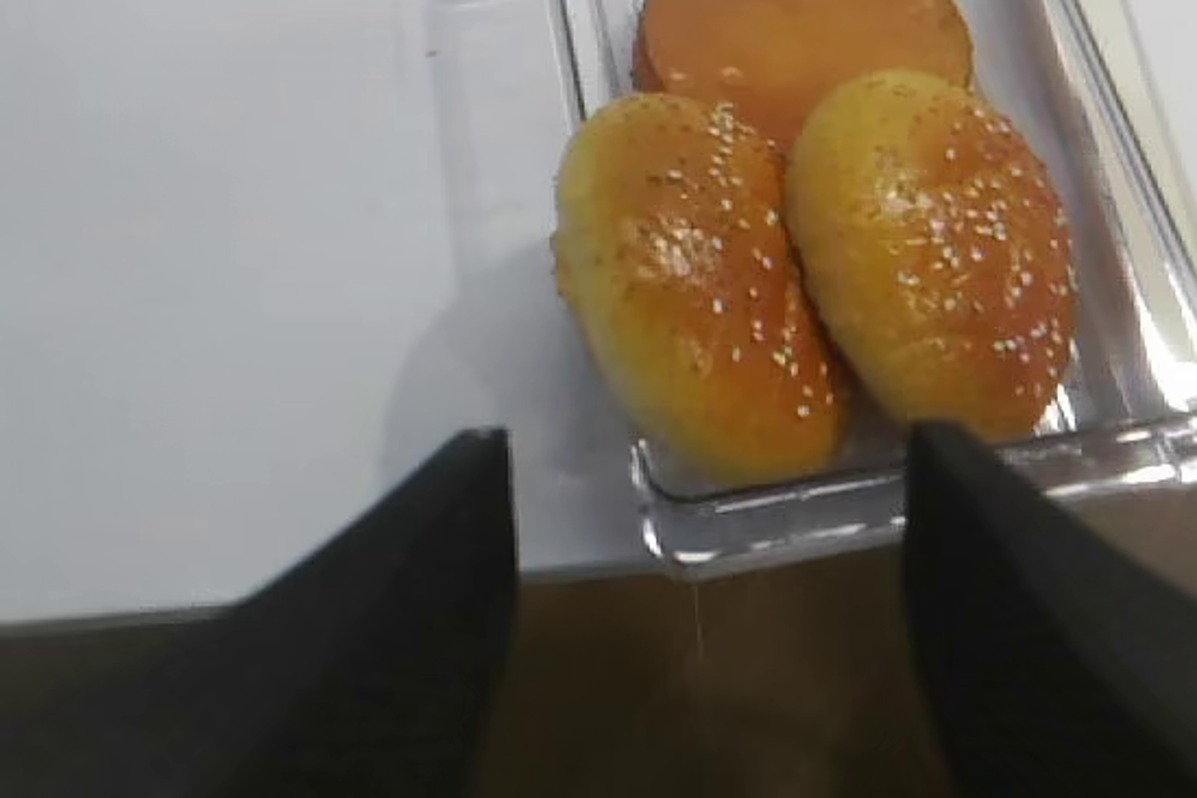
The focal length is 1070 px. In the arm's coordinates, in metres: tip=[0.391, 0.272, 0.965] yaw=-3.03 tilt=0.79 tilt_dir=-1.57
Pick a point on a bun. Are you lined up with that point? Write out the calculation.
Bun: at (927, 223)
Where the gripper would land if lowered vertically: (575, 738)
Offset right in the picture ~ 0.056 m
Offset up in the picture ~ 0.081 m
Picture right, in the arm's axes = (cos(yaw), sin(yaw)) = (cos(-3.03), sin(-3.03)) = (-0.994, -0.111)
Picture up, in the arm's axes = (-sin(yaw), cos(yaw)) = (0.111, -0.994)
Move = offset right * picture right + offset up * picture up = 0.056 * (-0.994, -0.111) + 0.081 * (0.111, -0.994) = (-0.047, -0.087) m
New position = tip + move = (0.391, 0.272) + (-0.047, -0.087) = (0.344, 0.185) m
Distance to move = sqrt((-0.047)**2 + (-0.087)**2) = 0.099 m
Lined up (within 0.02 m)? 0.099 >= 0.02, so no
